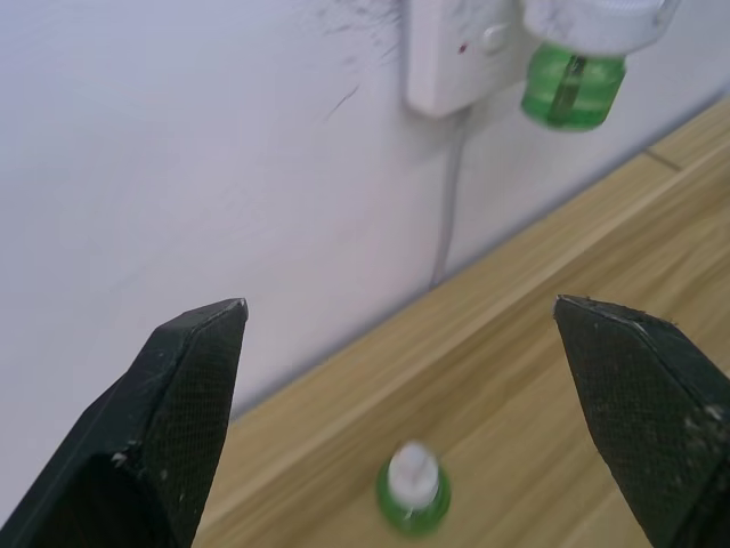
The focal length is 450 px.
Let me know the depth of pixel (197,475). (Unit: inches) 2.8 inches
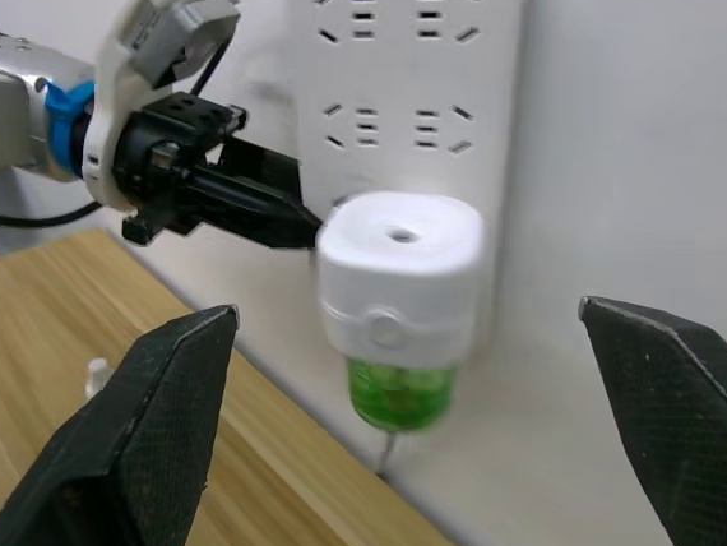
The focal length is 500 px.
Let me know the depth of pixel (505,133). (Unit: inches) 6.9 inches
